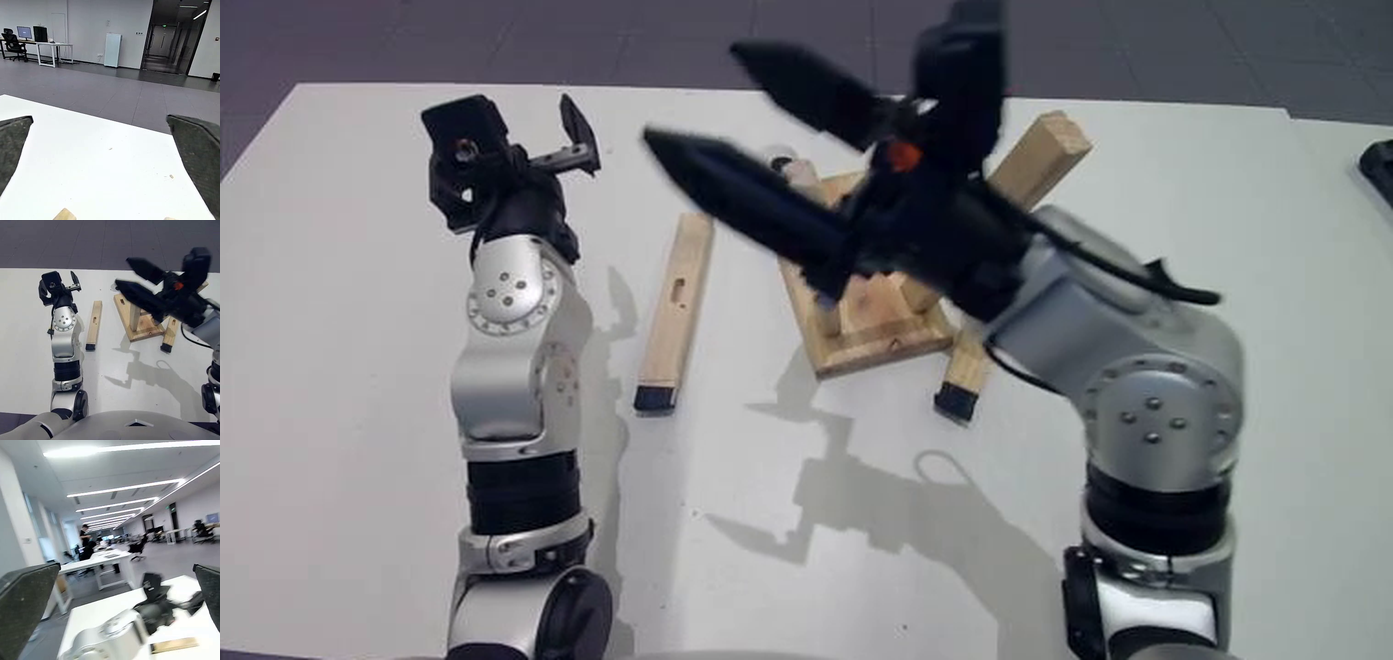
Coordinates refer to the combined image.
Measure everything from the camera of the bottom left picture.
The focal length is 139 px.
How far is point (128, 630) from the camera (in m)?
0.223
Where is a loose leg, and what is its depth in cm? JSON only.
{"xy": [174, 645], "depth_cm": 41.0}
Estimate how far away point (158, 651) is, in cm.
40.4
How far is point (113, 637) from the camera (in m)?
0.210
